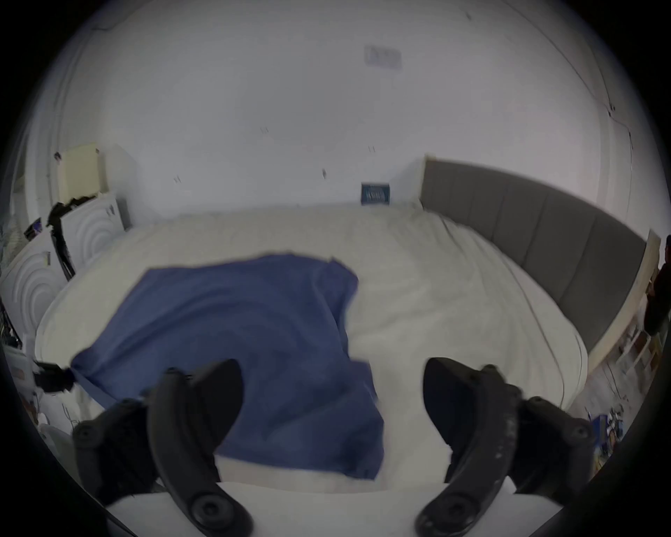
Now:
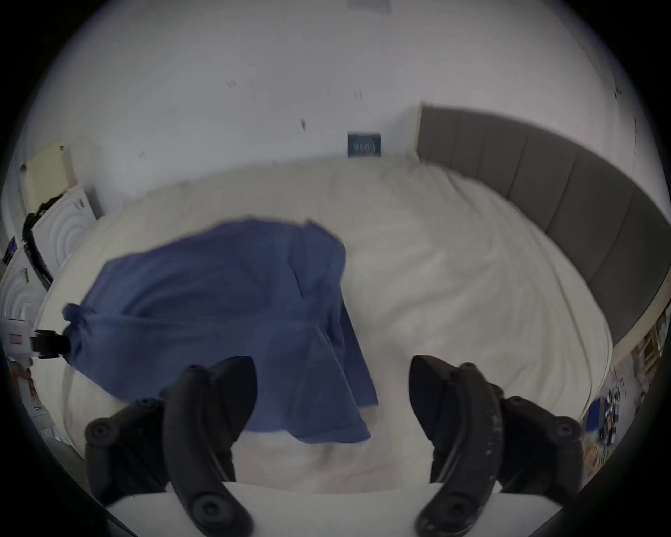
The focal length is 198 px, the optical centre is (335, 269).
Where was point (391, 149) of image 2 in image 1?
[398, 198]
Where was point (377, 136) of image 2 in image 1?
[387, 187]
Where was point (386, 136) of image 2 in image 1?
[395, 186]
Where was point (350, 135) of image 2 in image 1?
[363, 185]
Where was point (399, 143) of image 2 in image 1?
[405, 192]
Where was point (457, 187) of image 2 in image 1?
[450, 232]
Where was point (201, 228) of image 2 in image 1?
[242, 255]
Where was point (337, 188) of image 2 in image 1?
[351, 233]
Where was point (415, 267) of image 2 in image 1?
[406, 293]
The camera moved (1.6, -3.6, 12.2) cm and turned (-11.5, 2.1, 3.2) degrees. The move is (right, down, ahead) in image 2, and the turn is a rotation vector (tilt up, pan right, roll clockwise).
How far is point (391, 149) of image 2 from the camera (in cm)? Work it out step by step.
Match in image 1: (398, 198)
Lens distortion: too large to triangulate
Estimated depth: about 93.9 cm
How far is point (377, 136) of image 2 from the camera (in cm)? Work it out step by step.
Match in image 1: (387, 187)
Lens distortion: too large to triangulate
Estimated depth: about 88.5 cm
